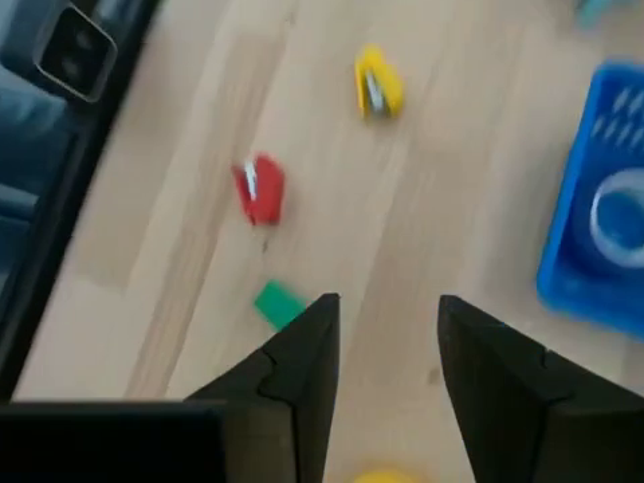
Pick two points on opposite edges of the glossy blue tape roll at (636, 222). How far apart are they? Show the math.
Physical size ≈ 5.6 cm
Edges: (636, 168), (636, 279)
Apparent size = 279 - 168 = 111 px
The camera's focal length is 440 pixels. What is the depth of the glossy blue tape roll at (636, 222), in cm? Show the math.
Depth = focal length · physical size / apparent size = 440 · 5.6 / 111 = 22.2 cm
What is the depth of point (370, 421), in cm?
23.8
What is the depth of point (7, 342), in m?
0.261
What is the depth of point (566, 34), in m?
0.254
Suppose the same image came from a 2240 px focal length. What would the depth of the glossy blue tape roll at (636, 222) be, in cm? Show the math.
Depth = focal length · physical size / apparent size = 2240 · 5.6 / 111 = 113.0 cm
